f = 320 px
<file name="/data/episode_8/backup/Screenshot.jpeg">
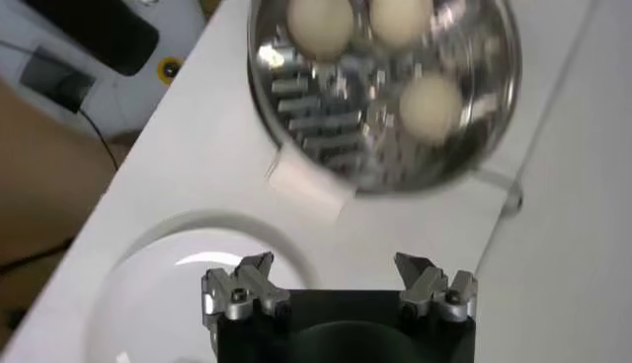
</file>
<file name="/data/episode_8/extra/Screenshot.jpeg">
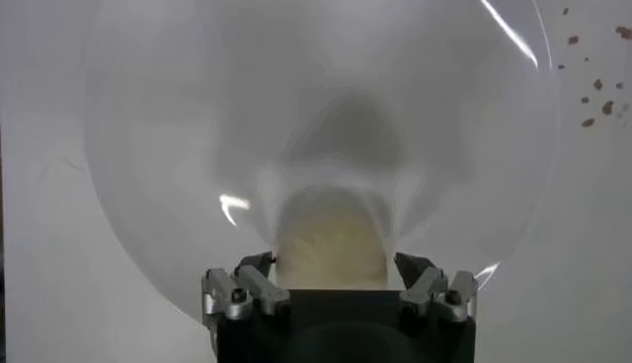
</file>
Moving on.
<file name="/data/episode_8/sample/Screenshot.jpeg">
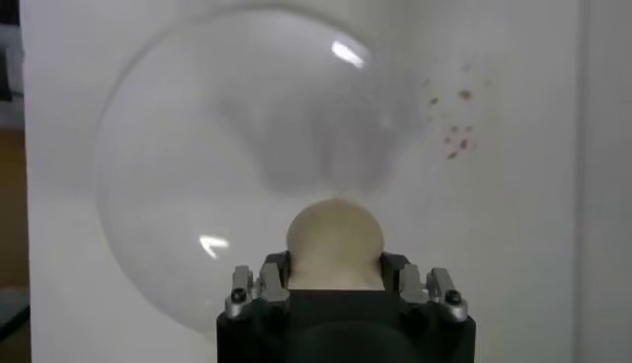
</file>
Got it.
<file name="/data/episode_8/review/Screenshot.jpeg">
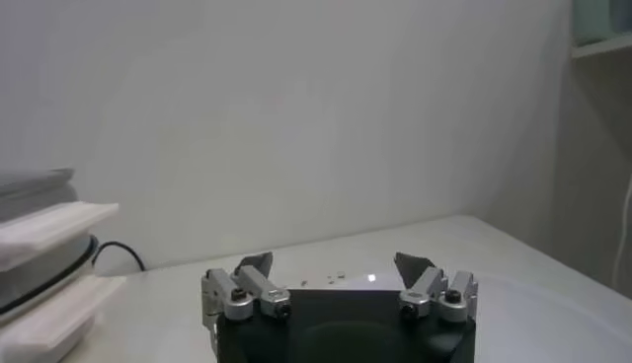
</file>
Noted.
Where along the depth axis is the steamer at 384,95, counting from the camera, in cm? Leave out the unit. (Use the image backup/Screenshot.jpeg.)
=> 39.5
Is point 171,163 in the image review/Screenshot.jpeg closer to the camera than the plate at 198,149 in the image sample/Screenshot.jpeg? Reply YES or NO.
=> NO
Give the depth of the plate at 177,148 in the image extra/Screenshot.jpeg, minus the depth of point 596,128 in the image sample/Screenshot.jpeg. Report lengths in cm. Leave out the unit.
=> -14.2
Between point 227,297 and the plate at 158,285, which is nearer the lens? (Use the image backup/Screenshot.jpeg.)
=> point 227,297
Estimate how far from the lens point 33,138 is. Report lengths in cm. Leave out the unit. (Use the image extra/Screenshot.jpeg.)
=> 22.2
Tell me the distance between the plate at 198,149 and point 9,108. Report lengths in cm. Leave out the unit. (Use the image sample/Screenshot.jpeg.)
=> 75.6
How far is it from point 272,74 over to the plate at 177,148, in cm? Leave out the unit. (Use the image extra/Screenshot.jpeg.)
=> 8.3
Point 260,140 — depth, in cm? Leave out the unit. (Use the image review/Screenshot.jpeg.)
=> 56.1
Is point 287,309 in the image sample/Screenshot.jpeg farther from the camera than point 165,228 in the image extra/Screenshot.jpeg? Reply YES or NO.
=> NO
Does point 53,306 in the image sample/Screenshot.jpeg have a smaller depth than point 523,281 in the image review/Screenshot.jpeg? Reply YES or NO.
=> YES
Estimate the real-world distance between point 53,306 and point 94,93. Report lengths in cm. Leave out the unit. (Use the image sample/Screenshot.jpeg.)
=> 20.6
